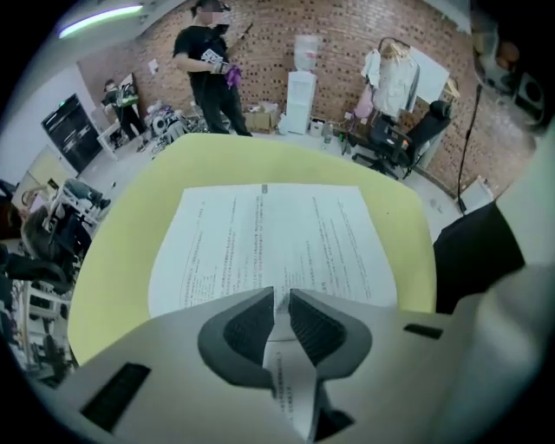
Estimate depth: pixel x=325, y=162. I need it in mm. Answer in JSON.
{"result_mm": 206}
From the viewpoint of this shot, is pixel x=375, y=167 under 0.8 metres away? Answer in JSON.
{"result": false}
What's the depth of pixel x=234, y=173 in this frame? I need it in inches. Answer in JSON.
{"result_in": 7.4}
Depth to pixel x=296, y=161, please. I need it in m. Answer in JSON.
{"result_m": 0.203}
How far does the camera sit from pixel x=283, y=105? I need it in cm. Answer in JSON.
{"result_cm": 158.8}
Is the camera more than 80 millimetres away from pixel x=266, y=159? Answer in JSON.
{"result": true}
